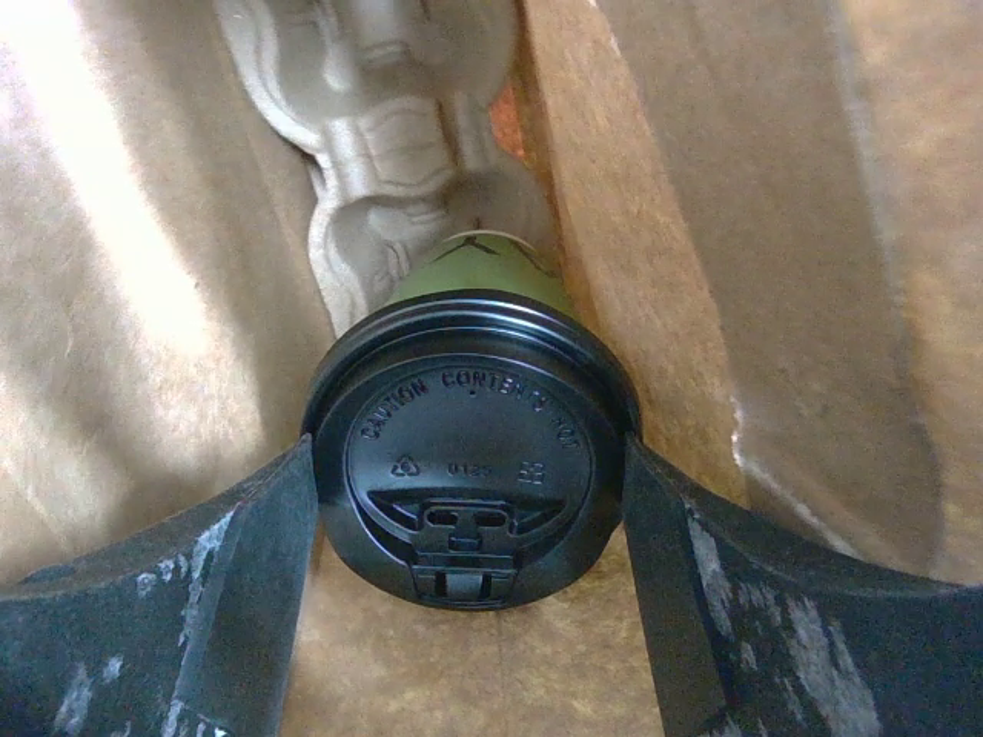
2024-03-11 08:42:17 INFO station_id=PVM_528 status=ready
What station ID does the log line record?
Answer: The log line records the station ID PVM_528.
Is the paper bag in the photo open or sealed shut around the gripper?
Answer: The paper bag is open, with the gripper reaching inside it.
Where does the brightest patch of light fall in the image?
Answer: On the left side, toward the top
How much is the width of the coffee cup @ (473, 446)? Measure in centimeters. Answer in JSON.
Answer: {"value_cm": 7.8}
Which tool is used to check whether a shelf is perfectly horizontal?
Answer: A spirit level
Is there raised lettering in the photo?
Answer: Yes, there is raised lettering.
